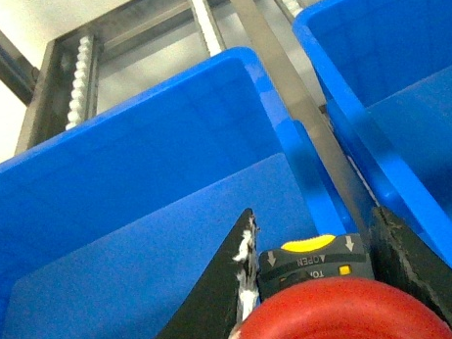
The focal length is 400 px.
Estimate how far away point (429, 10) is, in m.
0.413
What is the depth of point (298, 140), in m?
0.287
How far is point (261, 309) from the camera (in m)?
0.070
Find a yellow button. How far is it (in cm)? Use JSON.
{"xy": [316, 243], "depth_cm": 9.2}
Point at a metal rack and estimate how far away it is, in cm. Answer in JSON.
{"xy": [60, 93], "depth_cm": 84.1}
